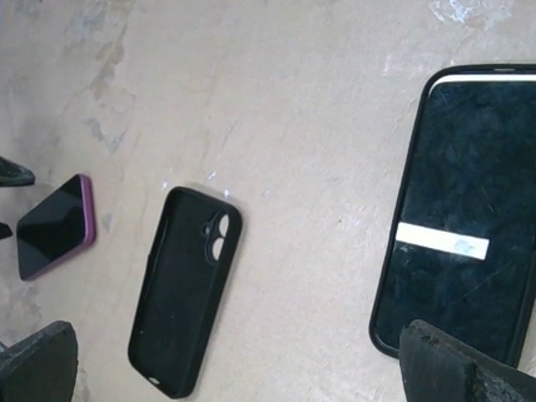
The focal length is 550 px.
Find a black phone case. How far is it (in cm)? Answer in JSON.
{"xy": [184, 279], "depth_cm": 41.2}
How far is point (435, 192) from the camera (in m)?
0.275
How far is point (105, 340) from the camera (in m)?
0.484
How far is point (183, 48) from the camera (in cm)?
43.1
